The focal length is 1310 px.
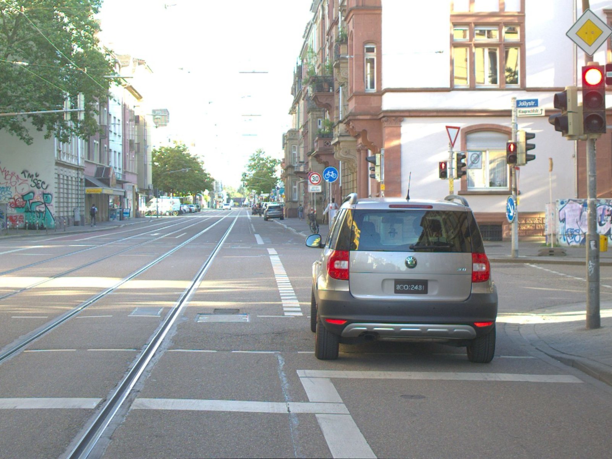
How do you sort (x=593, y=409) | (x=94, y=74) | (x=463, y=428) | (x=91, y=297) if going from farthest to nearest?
(x=94, y=74) → (x=91, y=297) → (x=593, y=409) → (x=463, y=428)

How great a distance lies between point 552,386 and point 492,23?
38.3 metres

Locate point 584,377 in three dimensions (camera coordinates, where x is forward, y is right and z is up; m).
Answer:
(12.52, 2.65, -1.40)

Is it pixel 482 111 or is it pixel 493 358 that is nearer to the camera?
pixel 493 358

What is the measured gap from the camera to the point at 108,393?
425 inches

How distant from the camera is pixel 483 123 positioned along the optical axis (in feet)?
159

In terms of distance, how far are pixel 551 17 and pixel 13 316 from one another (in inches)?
1342

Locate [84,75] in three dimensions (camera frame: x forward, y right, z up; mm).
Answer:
(77251, -13107, 9068)

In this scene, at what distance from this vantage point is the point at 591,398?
11.3 meters

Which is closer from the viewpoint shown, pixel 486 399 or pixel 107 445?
pixel 107 445

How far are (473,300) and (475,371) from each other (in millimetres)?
763

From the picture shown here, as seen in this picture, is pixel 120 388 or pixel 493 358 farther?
pixel 493 358

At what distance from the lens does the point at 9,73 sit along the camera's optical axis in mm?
71970

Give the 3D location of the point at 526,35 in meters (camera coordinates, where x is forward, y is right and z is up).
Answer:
(54.02, 9.07, 7.91)

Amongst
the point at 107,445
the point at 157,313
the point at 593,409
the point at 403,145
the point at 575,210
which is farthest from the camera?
the point at 403,145

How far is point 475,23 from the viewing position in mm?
48663

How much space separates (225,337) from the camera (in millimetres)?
15418

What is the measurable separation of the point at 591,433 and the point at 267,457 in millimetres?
2620

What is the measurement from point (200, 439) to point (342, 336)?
407 centimetres

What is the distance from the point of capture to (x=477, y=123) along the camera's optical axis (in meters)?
48.5

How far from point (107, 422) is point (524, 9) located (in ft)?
136

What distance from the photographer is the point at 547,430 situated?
31.6 feet

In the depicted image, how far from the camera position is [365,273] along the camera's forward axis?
12448mm
